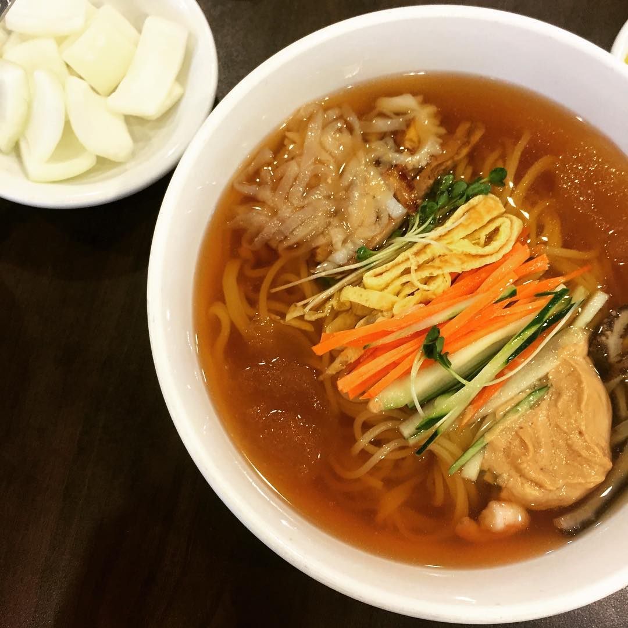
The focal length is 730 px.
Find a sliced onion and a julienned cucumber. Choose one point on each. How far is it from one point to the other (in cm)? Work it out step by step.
Sliced onion: pixel (152, 69), depth ≈ 26.8 cm
Julienned cucumber: pixel (489, 371), depth ≈ 23.8 cm
Difference in the image plane ≈ 15.9 cm
Depth difference = 26.8 − 23.8 = 3.0 cm
Distance = √(difference in the image plane² + depth difference²) = √(15.9² + 3.0²) = 16.2 cm
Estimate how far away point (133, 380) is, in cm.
26.7
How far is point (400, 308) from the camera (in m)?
0.237
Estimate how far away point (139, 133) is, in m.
0.284
